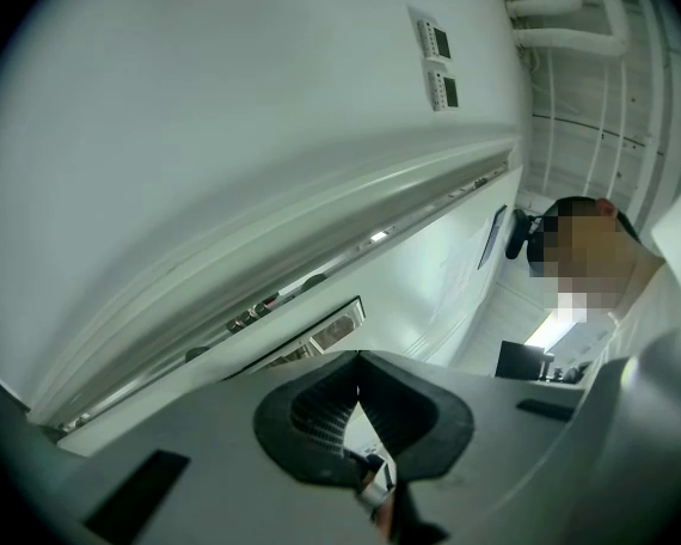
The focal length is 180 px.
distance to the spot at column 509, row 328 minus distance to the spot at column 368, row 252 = 32.8 inches
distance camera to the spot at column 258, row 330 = 9.7 inches
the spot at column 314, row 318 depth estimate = 11.4 inches
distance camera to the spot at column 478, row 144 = 13.4 inches
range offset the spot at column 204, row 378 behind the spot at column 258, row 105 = 3.5 inches
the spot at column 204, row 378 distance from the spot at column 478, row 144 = 31.1 inches
